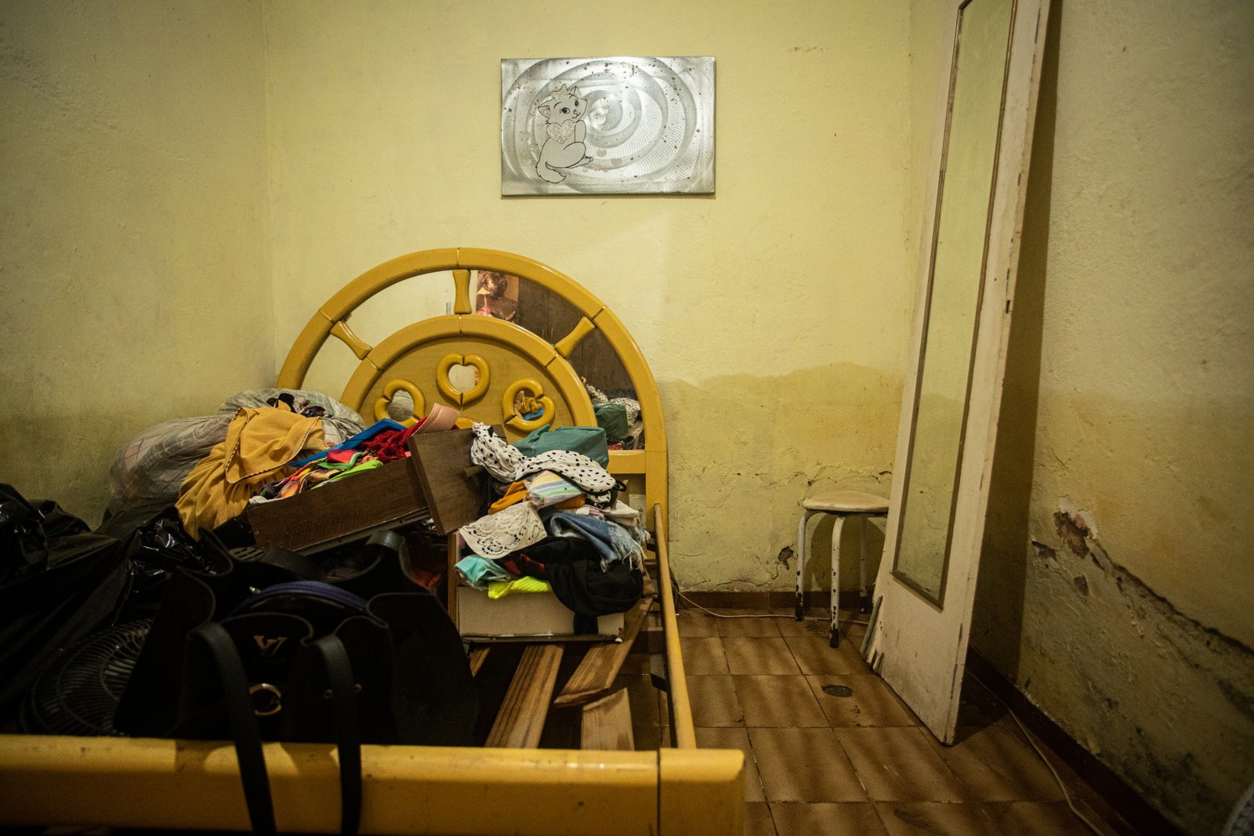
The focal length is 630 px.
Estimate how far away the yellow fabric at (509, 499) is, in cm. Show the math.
Opposite edges: (523, 481), (491, 514)
Physical span ≈ 12.6 cm
Apparent span = √((523 − 491)² + (514 − 481)²) = 46 px
Distance = focal length × physical span / apparent span = 630 × 12.6 / 46 = 172.6 cm
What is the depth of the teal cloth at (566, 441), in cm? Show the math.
Opposite edges: (514, 443), (608, 457)
Physical span ≈ 32.6 cm
Apparent span = √((608 − 514)² + (457 − 443)²) = 95 px
Distance = focal length × physical span / apparent span = 630 × 32.6 / 95 = 216.2 cm
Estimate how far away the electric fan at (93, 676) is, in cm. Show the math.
Opposite edges: (21, 729), (151, 619)
Physical span ≈ 25.5 cm
Apparent span = √((151 − 21)² + (729 − 619)²) = 170 px
Distance = focal length × physical span / apparent span = 630 × 25.5 / 170 = 94.5 cm
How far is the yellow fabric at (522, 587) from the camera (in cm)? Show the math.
Opposite edges: (487, 593), (550, 584)
Physical span ≈ 15.0 cm
Apparent span = √((550 − 487)² + (593 − 584)²) = 64 px
Distance = focal length × physical span / apparent span = 630 × 15.0 / 64 = 147.7 cm
